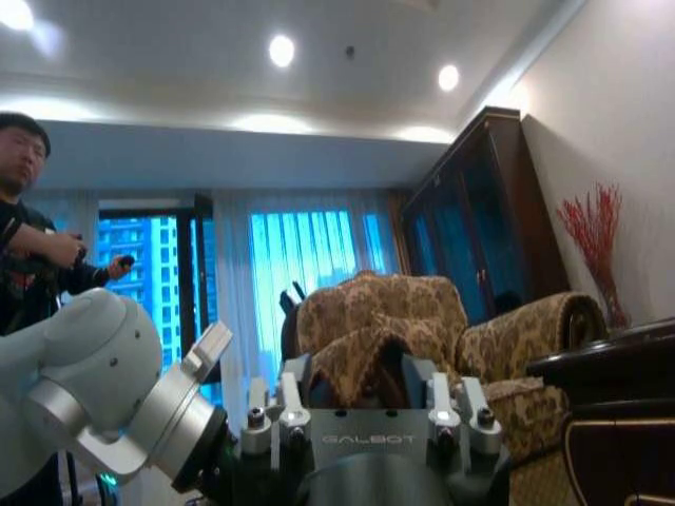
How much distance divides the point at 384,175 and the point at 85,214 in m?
3.040

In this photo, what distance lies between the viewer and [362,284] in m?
1.828

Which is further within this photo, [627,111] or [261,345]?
[261,345]

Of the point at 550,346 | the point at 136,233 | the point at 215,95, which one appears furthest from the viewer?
the point at 136,233

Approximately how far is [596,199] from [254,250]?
3028 millimetres

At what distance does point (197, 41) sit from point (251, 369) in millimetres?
2153

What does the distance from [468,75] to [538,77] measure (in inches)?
24.20

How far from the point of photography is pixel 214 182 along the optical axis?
346.7 centimetres

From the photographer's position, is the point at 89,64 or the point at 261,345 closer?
the point at 89,64

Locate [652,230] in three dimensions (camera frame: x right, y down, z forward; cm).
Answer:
(201.0, -12.9, 219.3)

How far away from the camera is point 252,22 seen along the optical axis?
246.0cm

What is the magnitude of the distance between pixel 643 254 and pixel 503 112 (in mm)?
1328

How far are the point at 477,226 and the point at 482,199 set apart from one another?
18.4 centimetres

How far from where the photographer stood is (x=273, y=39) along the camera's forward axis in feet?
8.541

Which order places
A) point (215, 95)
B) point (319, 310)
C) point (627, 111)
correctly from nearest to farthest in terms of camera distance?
point (319, 310) → point (627, 111) → point (215, 95)

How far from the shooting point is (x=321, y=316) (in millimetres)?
1657

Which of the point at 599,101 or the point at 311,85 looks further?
the point at 311,85

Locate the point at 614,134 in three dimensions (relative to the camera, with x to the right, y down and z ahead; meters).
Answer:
(1.914, -0.645, 2.379)

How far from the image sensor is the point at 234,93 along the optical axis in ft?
9.652

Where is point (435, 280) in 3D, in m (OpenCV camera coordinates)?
(0.550, 0.104, 2.002)

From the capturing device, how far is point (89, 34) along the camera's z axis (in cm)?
231.2

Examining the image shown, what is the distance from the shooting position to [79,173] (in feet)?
9.729

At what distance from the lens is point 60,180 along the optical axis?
3.010m
